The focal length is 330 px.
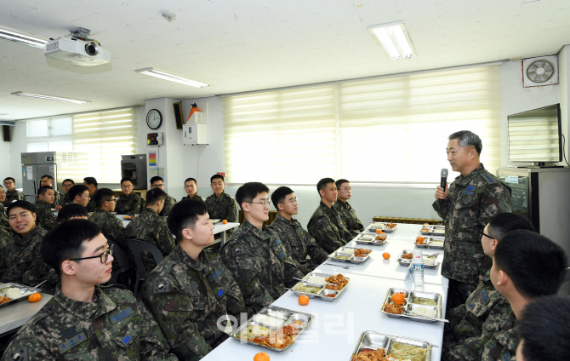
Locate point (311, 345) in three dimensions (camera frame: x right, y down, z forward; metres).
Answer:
(0.12, 0.74, 1.50)

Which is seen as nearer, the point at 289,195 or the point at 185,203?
the point at 185,203

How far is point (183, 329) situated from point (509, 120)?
15.9 ft

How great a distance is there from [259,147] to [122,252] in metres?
3.66

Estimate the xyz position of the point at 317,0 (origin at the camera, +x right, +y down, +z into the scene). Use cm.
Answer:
(29, -157, 291)

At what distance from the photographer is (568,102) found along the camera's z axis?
4137 mm

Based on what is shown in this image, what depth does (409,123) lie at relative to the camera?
553 cm

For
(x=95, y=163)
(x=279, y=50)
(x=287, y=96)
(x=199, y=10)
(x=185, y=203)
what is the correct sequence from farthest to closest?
(x=95, y=163), (x=287, y=96), (x=279, y=50), (x=199, y=10), (x=185, y=203)

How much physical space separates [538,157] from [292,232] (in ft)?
9.99

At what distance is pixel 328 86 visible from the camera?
606 cm

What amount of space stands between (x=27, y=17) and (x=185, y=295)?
311cm

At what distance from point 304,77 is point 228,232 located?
9.43ft

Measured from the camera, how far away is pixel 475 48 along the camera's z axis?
4.30 m

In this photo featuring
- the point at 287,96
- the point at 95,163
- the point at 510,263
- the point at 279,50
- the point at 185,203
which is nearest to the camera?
the point at 510,263

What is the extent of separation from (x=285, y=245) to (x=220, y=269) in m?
1.12

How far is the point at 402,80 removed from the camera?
216 inches

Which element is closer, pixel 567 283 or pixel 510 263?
pixel 510 263

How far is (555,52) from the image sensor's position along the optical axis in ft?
14.6

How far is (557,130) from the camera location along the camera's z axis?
3.53 meters

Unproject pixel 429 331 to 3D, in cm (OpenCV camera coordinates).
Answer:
(69, 73, 160)

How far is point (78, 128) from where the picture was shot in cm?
885

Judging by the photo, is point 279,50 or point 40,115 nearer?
point 279,50

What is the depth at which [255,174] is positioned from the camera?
6891 millimetres
